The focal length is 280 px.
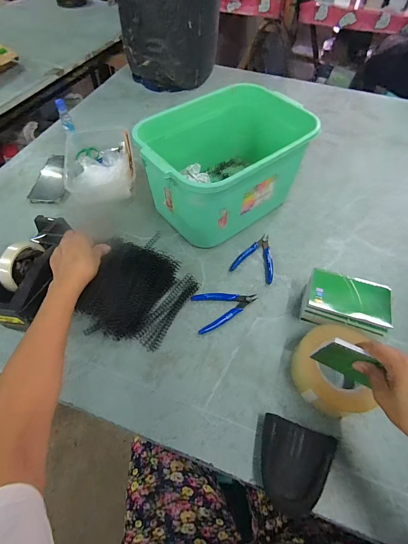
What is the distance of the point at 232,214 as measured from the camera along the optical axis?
568 millimetres

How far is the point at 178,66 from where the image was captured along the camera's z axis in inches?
37.13

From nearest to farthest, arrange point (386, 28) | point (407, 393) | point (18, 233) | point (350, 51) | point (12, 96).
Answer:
1. point (407, 393)
2. point (18, 233)
3. point (12, 96)
4. point (386, 28)
5. point (350, 51)

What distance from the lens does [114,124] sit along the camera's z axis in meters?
0.892

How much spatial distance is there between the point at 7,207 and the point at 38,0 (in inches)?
81.89

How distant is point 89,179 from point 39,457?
0.555 m

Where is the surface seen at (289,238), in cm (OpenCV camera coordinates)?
(19.3, -7.5, 64.3)

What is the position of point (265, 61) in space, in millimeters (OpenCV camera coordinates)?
(391, -1331, 1798)

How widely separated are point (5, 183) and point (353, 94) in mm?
1154

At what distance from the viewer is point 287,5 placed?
5.252 ft

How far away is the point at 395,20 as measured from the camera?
1613mm

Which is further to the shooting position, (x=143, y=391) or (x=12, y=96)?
(x=12, y=96)

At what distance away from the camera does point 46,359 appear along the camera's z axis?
0.343m

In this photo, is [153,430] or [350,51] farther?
[350,51]

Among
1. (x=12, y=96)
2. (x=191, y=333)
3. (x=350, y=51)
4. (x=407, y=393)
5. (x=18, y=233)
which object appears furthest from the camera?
(x=350, y=51)

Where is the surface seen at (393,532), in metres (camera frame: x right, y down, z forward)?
(0.252, 0.346, 0.379)

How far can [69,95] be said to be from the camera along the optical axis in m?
1.733

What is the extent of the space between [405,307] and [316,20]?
1.851 metres

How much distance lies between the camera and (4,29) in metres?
1.621

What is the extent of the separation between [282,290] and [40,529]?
18.48 inches

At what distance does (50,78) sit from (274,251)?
1.518 meters

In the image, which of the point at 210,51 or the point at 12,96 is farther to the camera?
the point at 12,96

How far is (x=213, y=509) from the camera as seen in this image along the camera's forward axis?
0.487m
